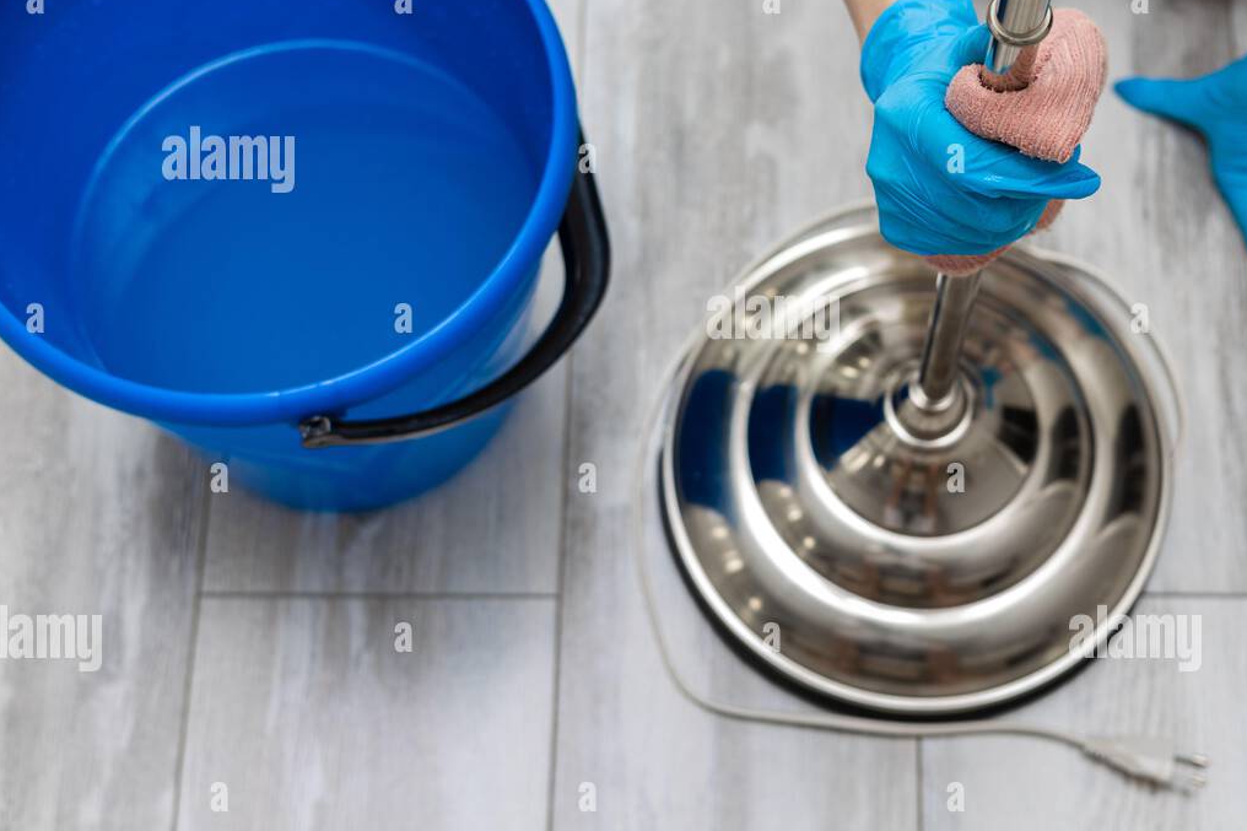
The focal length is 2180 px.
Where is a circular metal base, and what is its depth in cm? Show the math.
Position in the image: (905, 497)
Edge pixels: (665, 441), (1167, 502)
Apparent size = sqrt((1167 - 665)^2 + (502 - 441)^2) = 506 px
Physical size: about 28.5 cm
Distance from the camera = focal length * physical size / apparent size = 2180 * 28.5 / 506 = 122.8 cm
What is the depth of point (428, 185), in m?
1.192
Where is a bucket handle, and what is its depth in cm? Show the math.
Position in the image: (533, 362)
Edge pixels: (309, 448), (609, 247)
Apparent size = sqrt((609 - 309)^2 + (448 - 247)^2) = 361 px
Physical size: about 17.8 cm
Distance from the camera = focal length * physical size / apparent size = 2180 * 17.8 / 361 = 107.5 cm
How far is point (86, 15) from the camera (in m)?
1.127
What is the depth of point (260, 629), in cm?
122.5
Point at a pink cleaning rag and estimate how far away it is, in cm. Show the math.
Position in the image: (1034, 107)
Edge pixels: (938, 269), (1085, 14)
Apparent size = sqrt((1085 - 938)^2 + (269 - 14)^2) = 294 px
Physical size: about 12.0 cm
Distance from the camera = focal length * physical size / apparent size = 2180 * 12.0 / 294 = 89.0 cm
